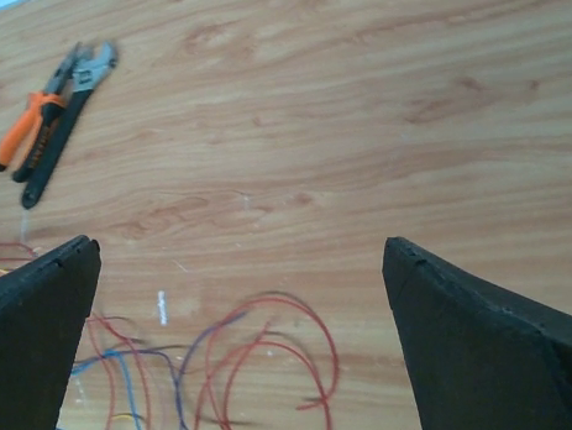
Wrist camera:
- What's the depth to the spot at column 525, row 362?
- Its depth is about 0.081 m.
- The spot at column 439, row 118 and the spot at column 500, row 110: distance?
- The distance is about 0.039 m.
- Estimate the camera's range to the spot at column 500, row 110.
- 0.330 m, roughly.
